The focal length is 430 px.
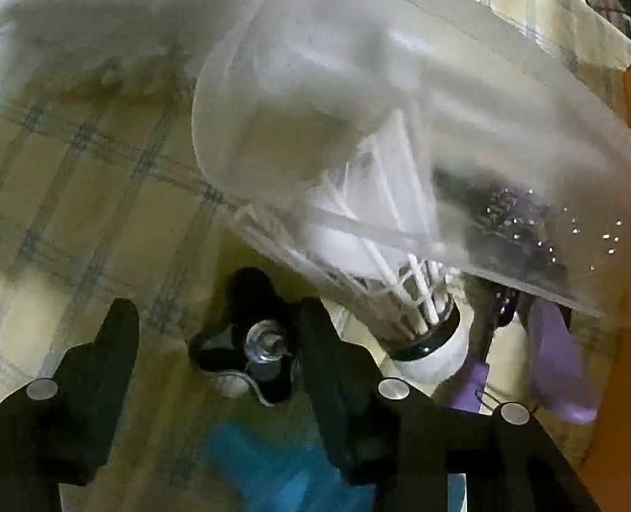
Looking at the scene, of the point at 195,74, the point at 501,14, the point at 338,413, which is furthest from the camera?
the point at 501,14

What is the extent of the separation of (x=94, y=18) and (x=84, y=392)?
11.9 centimetres

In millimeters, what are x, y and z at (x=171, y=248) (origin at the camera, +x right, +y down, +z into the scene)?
(-47, -2, 132)

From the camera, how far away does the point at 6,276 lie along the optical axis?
0.400ft

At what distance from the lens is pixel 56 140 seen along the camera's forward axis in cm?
13.3

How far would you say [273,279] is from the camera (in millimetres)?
135

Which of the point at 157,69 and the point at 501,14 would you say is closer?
the point at 157,69

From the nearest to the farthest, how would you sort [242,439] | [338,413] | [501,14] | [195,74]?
[338,413], [242,439], [195,74], [501,14]

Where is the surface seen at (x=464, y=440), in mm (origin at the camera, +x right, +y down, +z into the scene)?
(32, 37, 77)

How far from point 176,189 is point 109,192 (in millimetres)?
24

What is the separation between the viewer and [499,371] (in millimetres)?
143

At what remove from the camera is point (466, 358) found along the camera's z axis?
0.459ft

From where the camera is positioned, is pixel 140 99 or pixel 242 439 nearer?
pixel 242 439

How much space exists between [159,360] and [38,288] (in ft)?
0.164

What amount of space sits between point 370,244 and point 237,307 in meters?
0.048

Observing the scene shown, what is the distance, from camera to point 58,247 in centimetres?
12.7

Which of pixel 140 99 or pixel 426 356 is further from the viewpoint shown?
pixel 140 99

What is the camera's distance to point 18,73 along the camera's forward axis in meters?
0.131

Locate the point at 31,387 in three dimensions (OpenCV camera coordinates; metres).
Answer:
(-0.055, 0.029, 0.069)

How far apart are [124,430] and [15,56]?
0.149 m

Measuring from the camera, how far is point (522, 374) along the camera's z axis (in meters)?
0.144

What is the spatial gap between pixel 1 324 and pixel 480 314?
17.0 cm

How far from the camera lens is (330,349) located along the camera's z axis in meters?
0.100
